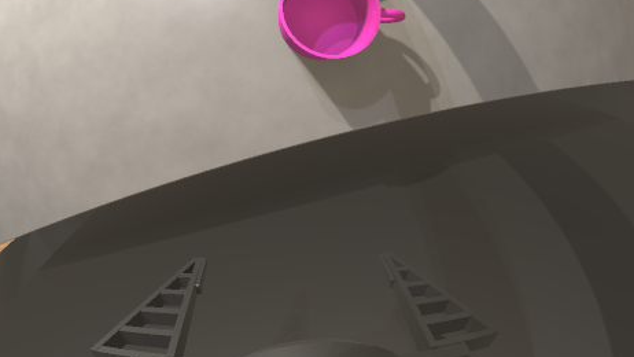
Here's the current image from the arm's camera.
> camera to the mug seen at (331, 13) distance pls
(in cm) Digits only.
31
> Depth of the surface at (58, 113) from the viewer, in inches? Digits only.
12
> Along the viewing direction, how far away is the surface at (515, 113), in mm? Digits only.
676
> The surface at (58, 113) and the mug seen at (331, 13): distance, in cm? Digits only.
37
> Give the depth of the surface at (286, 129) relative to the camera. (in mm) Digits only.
354
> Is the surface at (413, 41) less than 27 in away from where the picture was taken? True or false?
True
